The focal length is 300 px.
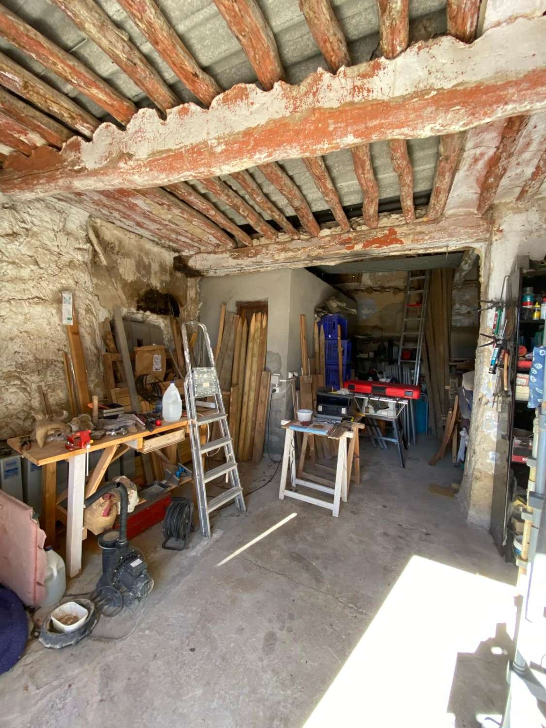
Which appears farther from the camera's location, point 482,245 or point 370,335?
point 370,335

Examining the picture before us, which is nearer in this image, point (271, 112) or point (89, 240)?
point (271, 112)

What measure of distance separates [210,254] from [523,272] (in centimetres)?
338

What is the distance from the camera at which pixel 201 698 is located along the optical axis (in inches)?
55.6

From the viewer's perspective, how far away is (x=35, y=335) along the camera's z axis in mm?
2682

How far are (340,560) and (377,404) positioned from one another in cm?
225

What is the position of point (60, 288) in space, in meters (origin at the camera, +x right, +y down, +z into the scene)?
(-2.06, -0.73, 2.88)

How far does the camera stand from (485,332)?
2812 mm

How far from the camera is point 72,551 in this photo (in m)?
2.10

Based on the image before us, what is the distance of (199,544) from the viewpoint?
2467mm

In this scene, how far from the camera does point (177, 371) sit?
3.95m

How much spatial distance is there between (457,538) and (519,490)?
67 cm

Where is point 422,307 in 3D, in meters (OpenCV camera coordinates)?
(2.76, -1.03, 5.45)

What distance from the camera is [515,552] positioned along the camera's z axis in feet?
7.39

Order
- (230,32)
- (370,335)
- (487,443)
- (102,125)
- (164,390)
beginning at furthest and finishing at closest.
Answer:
(370,335) → (164,390) → (487,443) → (102,125) → (230,32)

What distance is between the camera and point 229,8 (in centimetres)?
118

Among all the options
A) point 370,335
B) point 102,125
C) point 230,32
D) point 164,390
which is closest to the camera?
point 230,32

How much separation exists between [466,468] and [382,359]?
3.39 m

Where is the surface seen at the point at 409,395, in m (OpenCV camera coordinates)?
(1.71, 0.39, 3.73)

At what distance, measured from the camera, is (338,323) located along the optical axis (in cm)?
488

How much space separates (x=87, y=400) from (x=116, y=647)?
2051mm

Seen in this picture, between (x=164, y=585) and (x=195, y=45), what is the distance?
3168mm
